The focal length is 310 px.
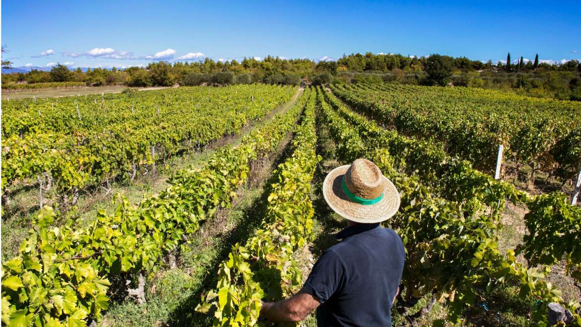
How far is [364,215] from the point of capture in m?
2.04

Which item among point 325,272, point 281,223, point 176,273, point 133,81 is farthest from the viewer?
point 133,81

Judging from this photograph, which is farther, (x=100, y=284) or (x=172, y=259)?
(x=172, y=259)

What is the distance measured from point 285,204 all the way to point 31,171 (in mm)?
5999

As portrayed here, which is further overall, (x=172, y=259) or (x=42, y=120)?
(x=42, y=120)

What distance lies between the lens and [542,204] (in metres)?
5.00

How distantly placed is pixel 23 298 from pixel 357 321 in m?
2.69

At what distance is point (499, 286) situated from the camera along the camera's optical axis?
480 cm

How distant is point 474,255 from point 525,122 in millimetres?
18190

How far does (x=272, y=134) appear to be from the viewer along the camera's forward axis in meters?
11.3

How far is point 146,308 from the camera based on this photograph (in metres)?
4.20

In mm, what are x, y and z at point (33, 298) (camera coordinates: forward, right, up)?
(2547, -2117, -1115)

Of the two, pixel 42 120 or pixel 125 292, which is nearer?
pixel 125 292

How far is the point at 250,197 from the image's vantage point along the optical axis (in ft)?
27.1

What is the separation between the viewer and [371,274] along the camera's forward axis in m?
1.90

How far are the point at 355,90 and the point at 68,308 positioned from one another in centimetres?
6262

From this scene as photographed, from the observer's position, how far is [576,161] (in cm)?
931

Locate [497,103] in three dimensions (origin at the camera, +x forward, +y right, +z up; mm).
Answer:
(41562, 27877, 8113)

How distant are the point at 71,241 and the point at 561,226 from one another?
643cm

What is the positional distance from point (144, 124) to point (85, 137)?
395cm

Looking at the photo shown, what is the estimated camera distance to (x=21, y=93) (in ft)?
186

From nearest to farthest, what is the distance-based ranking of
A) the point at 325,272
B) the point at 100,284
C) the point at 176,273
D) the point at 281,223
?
the point at 325,272, the point at 100,284, the point at 281,223, the point at 176,273

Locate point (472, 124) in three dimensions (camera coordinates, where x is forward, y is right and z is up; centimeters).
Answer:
(1440, 845, 179)
